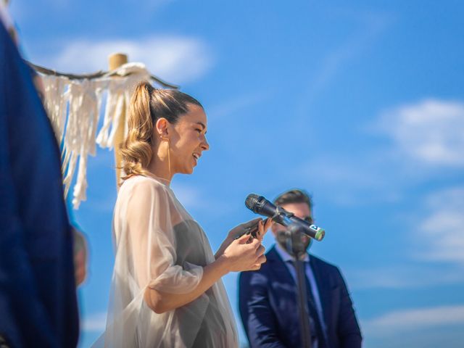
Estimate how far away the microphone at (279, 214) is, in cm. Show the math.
Edges: (245, 198), (323, 237)
Real span across the view ≈ 36.0 cm
Apparent span = sqrt((323 - 245)^2 + (237 - 198)^2) = 87 px
Focal length ≈ 660 px
Depth = focal length * real span / apparent span = 660 * 36.0 / 87 = 273.1 cm
